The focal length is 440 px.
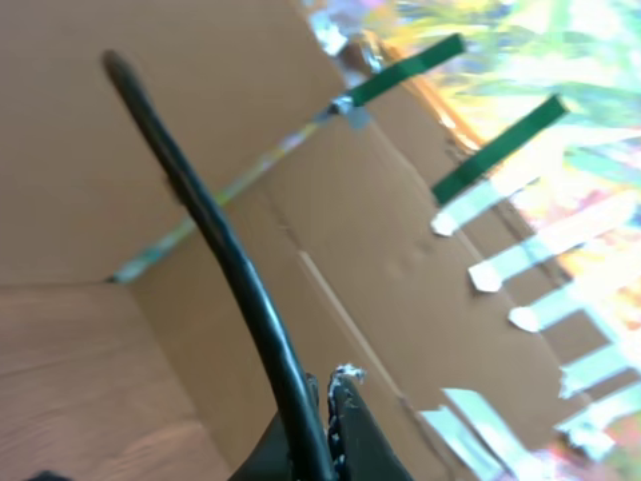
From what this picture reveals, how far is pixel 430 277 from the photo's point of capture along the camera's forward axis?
915 millimetres

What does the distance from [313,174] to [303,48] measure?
31.5cm

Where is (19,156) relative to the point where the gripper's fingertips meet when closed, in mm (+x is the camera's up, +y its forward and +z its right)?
(148, 499, -411)

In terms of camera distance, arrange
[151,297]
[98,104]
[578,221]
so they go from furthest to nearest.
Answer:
1. [151,297]
2. [578,221]
3. [98,104]

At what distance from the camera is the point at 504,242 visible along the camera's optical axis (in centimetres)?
87.7

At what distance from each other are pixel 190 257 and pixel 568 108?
90.7 centimetres

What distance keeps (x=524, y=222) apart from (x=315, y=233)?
44.1cm

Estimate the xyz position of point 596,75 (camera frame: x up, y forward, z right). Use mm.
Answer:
(328, 846, 549)

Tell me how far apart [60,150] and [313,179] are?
51.7 cm

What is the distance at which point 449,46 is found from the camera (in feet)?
3.06

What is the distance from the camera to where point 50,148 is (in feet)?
2.01

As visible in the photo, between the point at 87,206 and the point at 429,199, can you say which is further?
the point at 429,199

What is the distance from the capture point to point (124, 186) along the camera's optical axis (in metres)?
0.79

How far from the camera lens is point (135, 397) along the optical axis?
923 millimetres

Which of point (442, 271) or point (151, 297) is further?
point (151, 297)

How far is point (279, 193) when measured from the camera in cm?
102.4

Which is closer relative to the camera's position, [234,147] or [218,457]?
[234,147]

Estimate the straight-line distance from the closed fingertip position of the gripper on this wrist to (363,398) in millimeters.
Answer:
903

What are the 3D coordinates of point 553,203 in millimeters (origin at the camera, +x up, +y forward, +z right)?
(73, 855, 466)

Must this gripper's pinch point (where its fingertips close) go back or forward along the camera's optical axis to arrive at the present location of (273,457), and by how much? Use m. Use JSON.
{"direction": "back", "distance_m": 0.035}

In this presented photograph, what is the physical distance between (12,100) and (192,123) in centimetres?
27.0

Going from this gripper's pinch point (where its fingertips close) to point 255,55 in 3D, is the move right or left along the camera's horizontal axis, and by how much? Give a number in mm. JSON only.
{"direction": "left", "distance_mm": 103}

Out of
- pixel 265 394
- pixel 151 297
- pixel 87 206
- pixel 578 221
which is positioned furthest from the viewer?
pixel 151 297

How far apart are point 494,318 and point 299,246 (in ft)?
1.46

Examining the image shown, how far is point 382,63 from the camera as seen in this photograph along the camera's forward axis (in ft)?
3.18

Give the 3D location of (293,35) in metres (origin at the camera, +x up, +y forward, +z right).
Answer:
(0.330, 0.698, -0.044)

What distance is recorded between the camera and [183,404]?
1.03m
